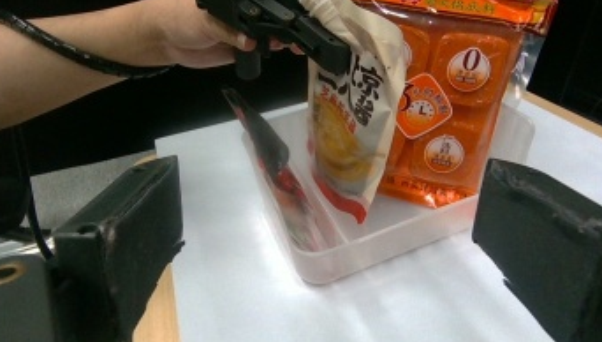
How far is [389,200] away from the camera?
0.402m

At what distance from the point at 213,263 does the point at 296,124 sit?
0.516 ft

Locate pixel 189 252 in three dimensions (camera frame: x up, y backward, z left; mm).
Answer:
(-79, -370, 109)

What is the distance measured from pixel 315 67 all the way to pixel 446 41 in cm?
14.3

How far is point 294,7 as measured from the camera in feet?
0.872

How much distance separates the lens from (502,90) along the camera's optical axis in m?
0.345

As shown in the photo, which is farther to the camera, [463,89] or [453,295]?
[463,89]

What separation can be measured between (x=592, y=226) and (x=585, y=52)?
152.8 cm

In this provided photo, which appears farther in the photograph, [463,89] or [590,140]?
[590,140]

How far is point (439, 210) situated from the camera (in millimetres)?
313

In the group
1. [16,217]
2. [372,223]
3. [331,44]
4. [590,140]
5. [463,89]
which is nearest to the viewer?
[331,44]

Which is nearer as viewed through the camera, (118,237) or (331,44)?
(118,237)

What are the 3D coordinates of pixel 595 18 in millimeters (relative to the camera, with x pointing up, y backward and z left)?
(469, -1186, -907)

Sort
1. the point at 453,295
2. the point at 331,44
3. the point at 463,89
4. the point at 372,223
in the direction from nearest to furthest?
the point at 331,44
the point at 453,295
the point at 463,89
the point at 372,223

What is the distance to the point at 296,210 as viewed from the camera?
0.308 meters

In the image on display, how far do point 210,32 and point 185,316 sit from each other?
230 millimetres

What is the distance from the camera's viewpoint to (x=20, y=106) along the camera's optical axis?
0.329m

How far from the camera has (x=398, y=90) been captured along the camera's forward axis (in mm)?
201

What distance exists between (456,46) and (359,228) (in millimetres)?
187

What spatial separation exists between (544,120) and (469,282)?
29.0cm

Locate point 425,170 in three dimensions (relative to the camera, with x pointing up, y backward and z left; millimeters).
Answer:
(1, -378, -121)

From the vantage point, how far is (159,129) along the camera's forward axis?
1.493 metres

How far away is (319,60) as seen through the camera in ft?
0.805
